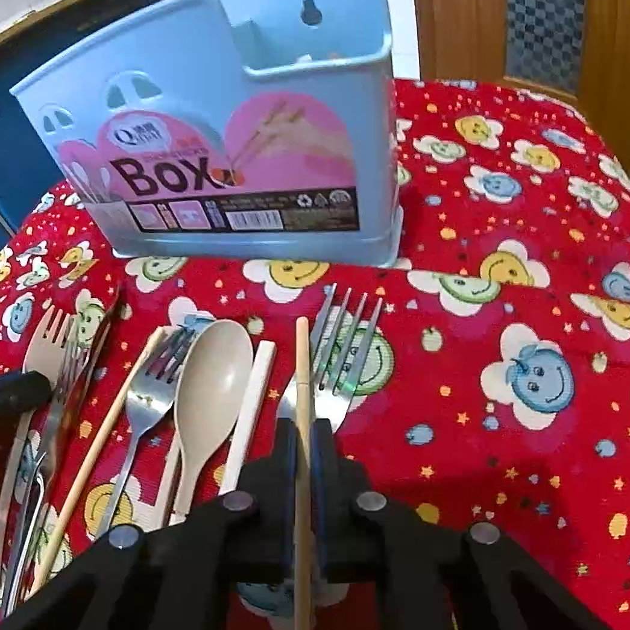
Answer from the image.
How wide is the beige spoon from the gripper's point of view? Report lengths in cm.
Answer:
Around 2.4 cm.
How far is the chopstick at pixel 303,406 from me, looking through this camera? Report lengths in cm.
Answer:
Around 12.7 cm.
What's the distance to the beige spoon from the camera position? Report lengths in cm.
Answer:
Around 14.5 cm.
